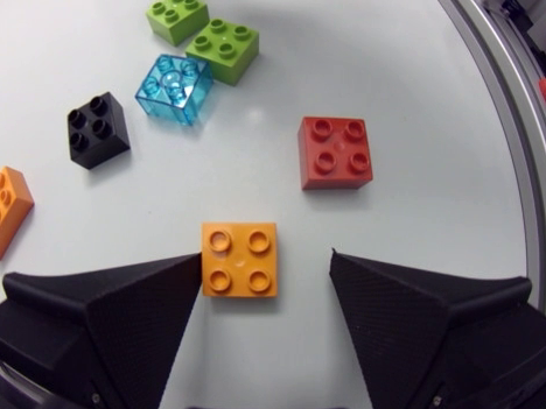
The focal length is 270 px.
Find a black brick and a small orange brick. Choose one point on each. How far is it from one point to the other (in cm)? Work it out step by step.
Black brick: pixel (96, 128), depth: about 11.5 cm
Small orange brick: pixel (239, 259), depth: about 10.5 cm
Difference across the image: about 9.8 cm
Depth difference = 11.5 - 10.5 = 1.0 cm
Distance = sqrt(difference across the image^2 + depth difference^2) = sqrt(9.8^2 + 1.0^2) = 9.9 cm
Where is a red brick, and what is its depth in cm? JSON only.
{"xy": [335, 152], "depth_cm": 11.8}
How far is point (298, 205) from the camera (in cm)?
13.1
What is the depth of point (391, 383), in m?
0.06
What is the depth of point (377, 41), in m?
0.16
